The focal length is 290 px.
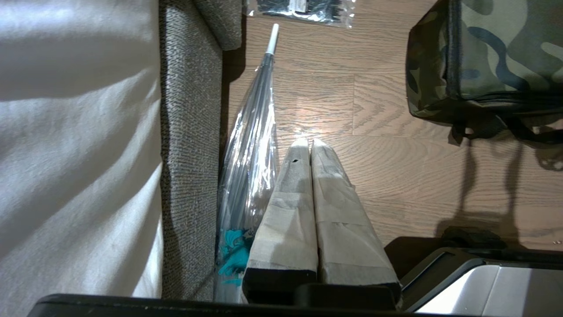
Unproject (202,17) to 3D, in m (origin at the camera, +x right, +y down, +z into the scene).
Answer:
(-0.102, -0.191, 0.374)

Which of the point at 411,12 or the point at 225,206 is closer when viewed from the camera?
the point at 225,206

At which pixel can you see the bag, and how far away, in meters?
(505, 48), 0.441 meters

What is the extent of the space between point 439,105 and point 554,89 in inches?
6.25

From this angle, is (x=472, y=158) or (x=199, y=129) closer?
(x=199, y=129)

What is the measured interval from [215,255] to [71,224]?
0.387 metres

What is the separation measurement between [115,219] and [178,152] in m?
0.116

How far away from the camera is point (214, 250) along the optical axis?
0.532m

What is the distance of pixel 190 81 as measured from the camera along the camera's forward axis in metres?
0.339

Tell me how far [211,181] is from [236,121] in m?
0.189

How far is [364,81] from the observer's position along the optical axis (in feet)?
2.032

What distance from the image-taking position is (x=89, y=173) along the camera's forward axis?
0.590 ft

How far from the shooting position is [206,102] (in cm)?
41.0

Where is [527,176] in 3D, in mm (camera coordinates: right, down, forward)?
(527, 29, 604)

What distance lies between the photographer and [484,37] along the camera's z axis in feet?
1.453

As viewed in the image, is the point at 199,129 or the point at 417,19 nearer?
the point at 199,129

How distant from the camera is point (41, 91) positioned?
0.479ft

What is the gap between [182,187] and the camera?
330mm
